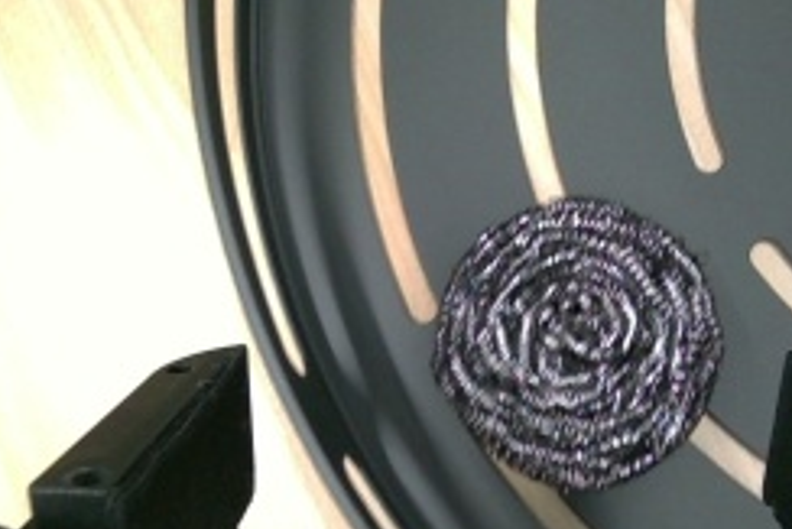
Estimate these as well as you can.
Please report the distance between the lens and the steel wool scourer.
about 13.5 cm
Ignore everything else; how wide is the steel wool scourer?
about 5.6 cm
